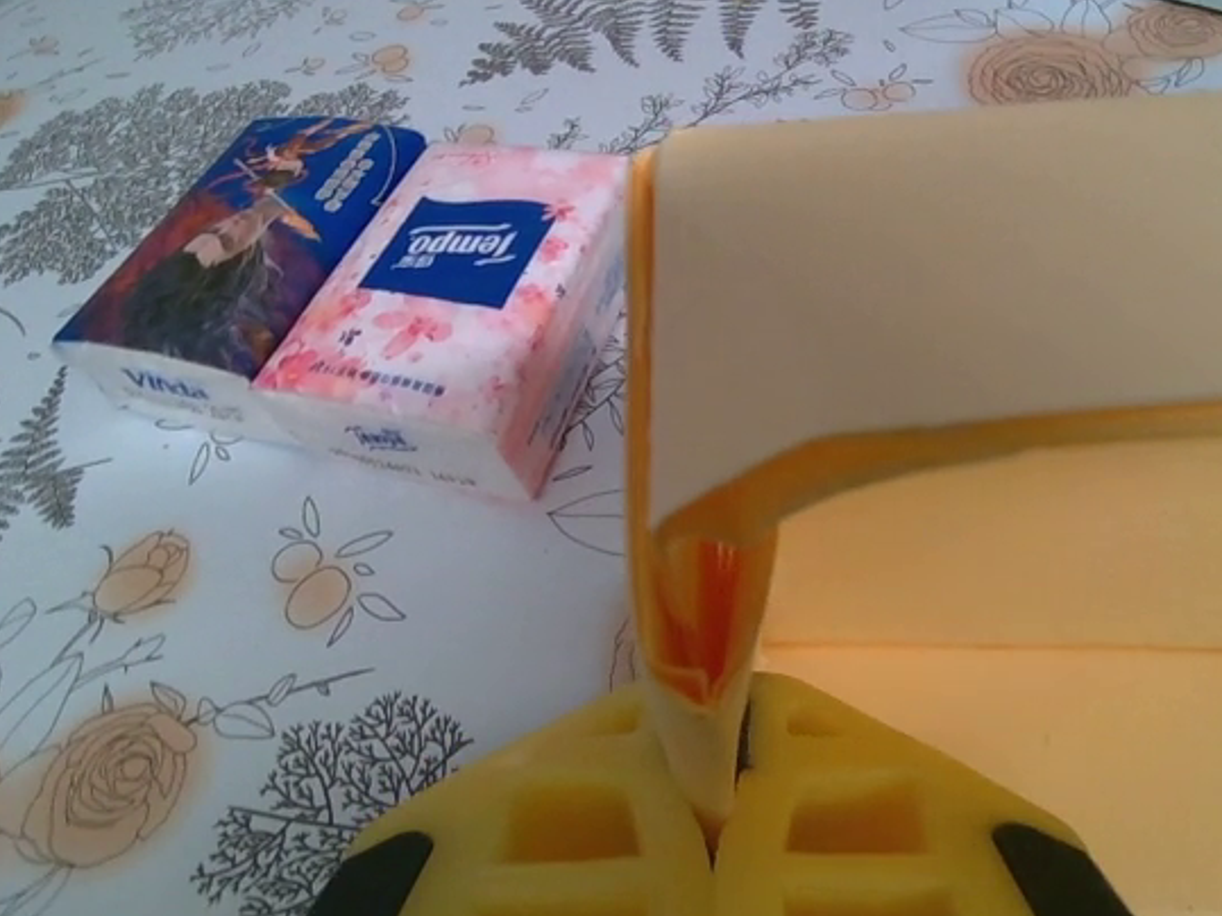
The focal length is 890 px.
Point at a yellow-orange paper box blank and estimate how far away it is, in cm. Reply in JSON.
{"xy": [1028, 388], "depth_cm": 5.3}
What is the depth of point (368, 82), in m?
0.268
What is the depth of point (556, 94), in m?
0.251
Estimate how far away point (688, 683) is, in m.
0.062
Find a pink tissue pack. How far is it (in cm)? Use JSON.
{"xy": [438, 361], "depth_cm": 15.7}
